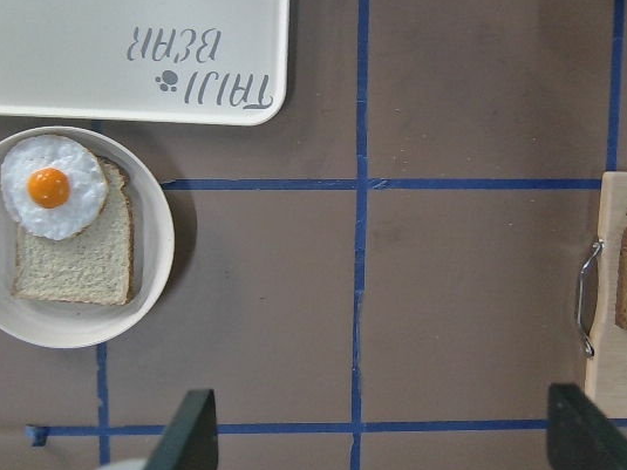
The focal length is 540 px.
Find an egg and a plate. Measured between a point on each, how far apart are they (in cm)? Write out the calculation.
Egg: pixel (52, 183), depth ~ 44.7 cm
Plate: pixel (42, 324), depth ~ 47.3 cm
Offset across the image ~ 12.5 cm
Depth offset = 47.3 - 44.7 = 2.6 cm
Straight-line distance = sqrt(offset across the image**2 + depth offset**2) = sqrt(12.5**2 + 2.6**2) = 12.8 cm
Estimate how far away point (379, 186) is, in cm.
49.6
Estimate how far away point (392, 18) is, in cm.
47.7
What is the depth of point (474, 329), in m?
0.524
